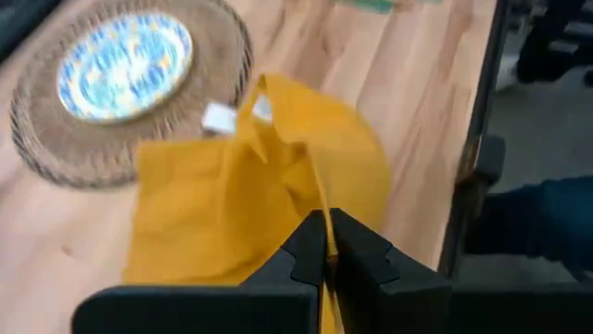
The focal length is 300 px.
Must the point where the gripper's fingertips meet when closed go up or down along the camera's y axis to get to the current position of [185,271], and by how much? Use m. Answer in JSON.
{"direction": "down", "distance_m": 0.092}

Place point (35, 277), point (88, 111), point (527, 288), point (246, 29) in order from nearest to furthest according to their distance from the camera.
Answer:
1. point (527, 288)
2. point (35, 277)
3. point (88, 111)
4. point (246, 29)

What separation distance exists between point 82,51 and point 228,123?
288mm

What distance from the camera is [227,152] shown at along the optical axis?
373 mm

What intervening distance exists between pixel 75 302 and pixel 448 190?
17.17 inches

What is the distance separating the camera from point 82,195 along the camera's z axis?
0.38 metres

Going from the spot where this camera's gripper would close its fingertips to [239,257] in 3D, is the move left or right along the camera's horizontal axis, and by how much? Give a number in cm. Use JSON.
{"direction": "left", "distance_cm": 7.4}

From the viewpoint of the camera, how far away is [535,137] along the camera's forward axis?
1.16m

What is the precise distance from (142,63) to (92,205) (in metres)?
0.22

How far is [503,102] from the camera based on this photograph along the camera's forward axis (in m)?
1.24

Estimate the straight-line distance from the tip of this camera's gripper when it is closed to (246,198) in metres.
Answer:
0.25

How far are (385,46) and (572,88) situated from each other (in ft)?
4.25

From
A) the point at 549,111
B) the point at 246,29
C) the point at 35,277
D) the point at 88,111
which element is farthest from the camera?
the point at 549,111

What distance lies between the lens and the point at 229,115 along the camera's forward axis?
1.332 feet

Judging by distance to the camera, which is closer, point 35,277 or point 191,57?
point 35,277

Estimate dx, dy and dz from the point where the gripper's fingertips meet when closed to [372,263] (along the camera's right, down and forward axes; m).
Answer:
(0.006, 0.001, -0.044)

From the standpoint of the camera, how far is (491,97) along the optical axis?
38.5 cm

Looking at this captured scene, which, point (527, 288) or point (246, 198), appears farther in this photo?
point (246, 198)

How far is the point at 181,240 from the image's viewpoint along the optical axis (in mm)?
343

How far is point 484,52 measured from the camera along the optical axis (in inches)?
16.30

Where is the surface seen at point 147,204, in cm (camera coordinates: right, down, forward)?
(-18.5, 4.2, 36.6)

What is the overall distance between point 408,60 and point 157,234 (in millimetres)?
399

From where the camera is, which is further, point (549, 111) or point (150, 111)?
point (549, 111)

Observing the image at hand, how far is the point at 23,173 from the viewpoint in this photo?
1.327 feet

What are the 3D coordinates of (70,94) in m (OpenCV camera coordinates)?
(-0.332, -0.111, 0.432)

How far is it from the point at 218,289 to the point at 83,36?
2.093ft

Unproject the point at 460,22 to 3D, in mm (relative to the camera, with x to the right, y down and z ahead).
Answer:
(240, -219, 442)
